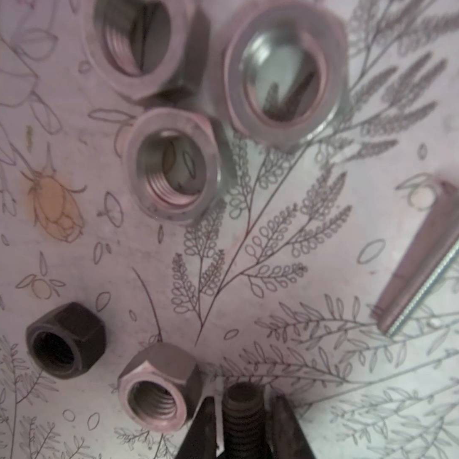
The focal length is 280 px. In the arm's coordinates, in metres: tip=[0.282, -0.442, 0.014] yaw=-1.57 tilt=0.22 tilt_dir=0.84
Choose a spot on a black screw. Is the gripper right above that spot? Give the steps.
Black screw: at (242, 422)
Going straight down, the gripper lands at: (249, 406)
Offset right in the picture ≈ 0.001 m
Offset up in the picture ≈ 0.010 m (as if seen from straight overhead; perspective puts the point's pixel below the landing spot)
Picture right, in the arm's axes = (cos(yaw), sin(yaw)) = (cos(-1.57), sin(-1.57)) = (0.001, -1.000)
Picture up, in the arm's axes = (-sin(yaw), cos(yaw)) = (1.000, 0.001)
Move = offset right * picture right + offset up * picture up = 0.001 * (0.001, -1.000) + 0.010 * (1.000, 0.001) = (0.010, -0.001) m
Goal = tip + move = (0.282, -0.442) + (0.010, -0.001) = (0.292, -0.443) m
Distance to move = sqrt(0.010^2 + (-0.001)^2) = 0.010 m
Lined up (within 0.02 m)? 0.010 < 0.02, so yes
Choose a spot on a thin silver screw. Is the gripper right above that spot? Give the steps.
Thin silver screw: at (435, 265)
Going straight down, the gripper lands at: (249, 406)
Offset right in the picture ≈ 0.047 m
Offset up in the picture ≈ 0.052 m
Picture right, in the arm's axes = (cos(yaw), sin(yaw)) = (cos(-1.57), sin(-1.57)) = (0.001, -1.000)
Picture up, in the arm's axes = (-sin(yaw), cos(yaw)) = (1.000, 0.001)
Move = offset right * picture right + offset up * picture up = 0.047 * (0.001, -1.000) + 0.052 * (1.000, 0.001) = (0.052, -0.047) m
Goal = tip + move = (0.282, -0.442) + (0.052, -0.047) = (0.334, -0.489) m
Distance to move = sqrt(0.052^2 + (-0.047)^2) = 0.070 m
Lined up (within 0.02 m)? 0.070 >= 0.02, so no
